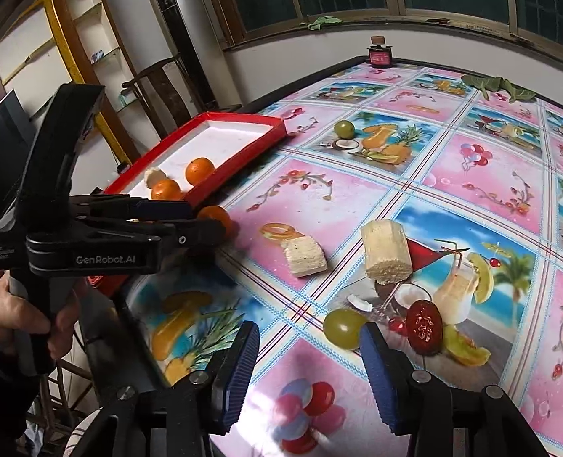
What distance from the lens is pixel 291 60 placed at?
1.54 meters

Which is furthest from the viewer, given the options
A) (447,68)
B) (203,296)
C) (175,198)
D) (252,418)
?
(447,68)

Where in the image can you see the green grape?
[343,327]

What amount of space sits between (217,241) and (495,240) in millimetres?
219

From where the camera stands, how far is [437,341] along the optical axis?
0.11 metres

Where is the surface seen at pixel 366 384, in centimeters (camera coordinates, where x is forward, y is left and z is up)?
(12.0, -4.6, -8.6)

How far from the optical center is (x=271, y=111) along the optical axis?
450mm

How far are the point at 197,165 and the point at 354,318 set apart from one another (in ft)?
0.79

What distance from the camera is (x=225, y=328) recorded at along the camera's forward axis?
0.17m

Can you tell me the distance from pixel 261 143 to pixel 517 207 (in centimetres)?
28.6

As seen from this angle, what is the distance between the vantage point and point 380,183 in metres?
0.23

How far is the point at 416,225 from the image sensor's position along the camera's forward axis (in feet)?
0.61

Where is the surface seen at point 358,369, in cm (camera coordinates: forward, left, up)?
(12.7, -4.3, -8.0)

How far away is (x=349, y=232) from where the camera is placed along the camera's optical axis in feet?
0.66

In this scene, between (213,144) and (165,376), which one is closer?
(165,376)

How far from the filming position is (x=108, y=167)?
171.0cm

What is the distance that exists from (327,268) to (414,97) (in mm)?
372
